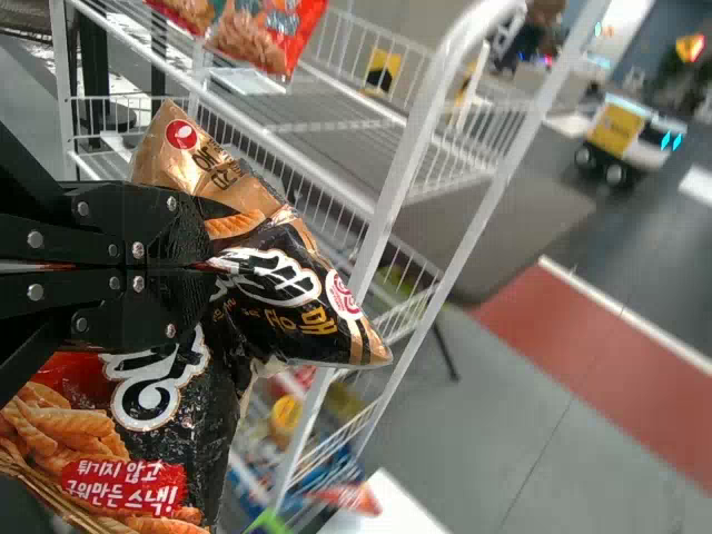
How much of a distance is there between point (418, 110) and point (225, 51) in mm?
467

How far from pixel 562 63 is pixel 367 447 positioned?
116.9 cm

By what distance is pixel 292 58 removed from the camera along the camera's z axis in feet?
2.08

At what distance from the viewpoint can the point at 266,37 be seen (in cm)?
63.0

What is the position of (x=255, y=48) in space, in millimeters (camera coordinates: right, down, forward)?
(-154, -316, 636)

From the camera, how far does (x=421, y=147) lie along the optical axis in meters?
0.34

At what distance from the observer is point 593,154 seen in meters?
4.14

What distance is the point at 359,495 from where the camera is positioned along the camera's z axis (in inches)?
33.29

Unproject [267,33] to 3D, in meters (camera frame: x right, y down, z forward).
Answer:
(-0.135, -0.334, 0.630)

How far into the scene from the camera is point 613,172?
4.00m

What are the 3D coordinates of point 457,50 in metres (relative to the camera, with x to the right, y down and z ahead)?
(0.067, -0.149, 0.303)

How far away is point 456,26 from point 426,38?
1755 mm

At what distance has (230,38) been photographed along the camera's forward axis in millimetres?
646

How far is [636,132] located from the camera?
3.74m

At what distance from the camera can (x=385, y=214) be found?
36.7 cm
